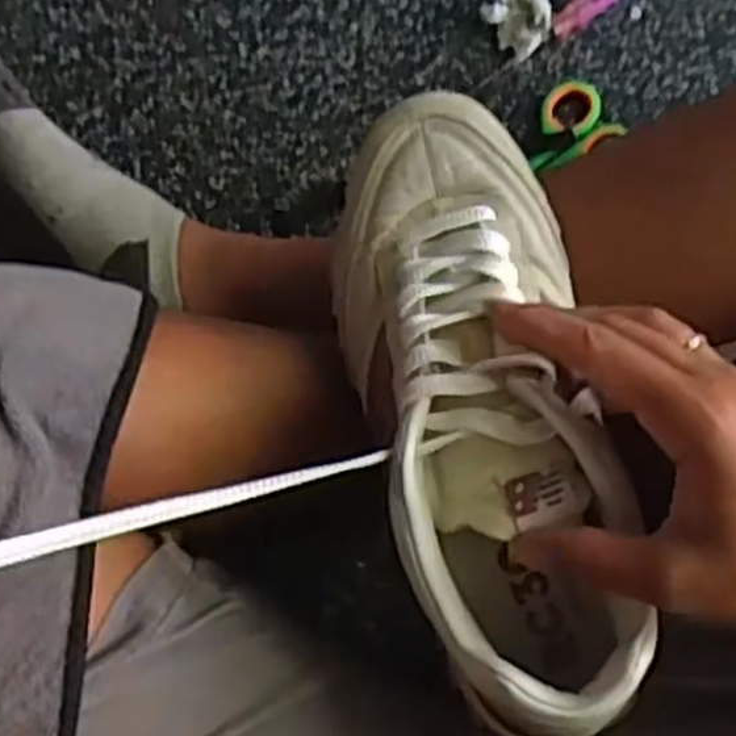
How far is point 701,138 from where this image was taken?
0.45 m

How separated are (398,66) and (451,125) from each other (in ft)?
0.59

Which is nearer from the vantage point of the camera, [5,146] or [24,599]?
[24,599]

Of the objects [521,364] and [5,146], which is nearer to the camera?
[521,364]

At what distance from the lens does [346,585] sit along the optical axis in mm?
565

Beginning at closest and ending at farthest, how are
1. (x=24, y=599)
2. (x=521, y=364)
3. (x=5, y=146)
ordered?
1. (x=24, y=599)
2. (x=521, y=364)
3. (x=5, y=146)

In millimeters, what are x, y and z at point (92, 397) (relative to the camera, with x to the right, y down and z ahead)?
(-106, 12, 393)

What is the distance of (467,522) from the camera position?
385mm

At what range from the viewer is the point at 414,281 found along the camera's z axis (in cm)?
42.2

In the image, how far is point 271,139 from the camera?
0.61m

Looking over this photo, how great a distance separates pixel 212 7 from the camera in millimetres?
624

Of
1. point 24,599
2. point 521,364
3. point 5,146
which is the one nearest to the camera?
point 24,599

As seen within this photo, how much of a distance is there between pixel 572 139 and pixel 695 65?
9.4cm

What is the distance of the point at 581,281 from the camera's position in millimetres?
449

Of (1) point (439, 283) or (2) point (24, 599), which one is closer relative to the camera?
(2) point (24, 599)

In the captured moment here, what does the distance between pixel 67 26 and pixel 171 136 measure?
0.09 m

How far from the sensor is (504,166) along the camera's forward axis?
0.45m

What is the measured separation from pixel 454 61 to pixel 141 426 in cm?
32.4

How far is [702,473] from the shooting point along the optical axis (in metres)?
0.33

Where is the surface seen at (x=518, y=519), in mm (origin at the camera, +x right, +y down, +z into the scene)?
(58, 58, 372)

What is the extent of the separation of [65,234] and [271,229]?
0.12 metres

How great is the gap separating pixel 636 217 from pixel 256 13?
0.962 ft

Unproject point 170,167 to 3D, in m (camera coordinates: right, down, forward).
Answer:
(-0.116, -0.118, 0.611)
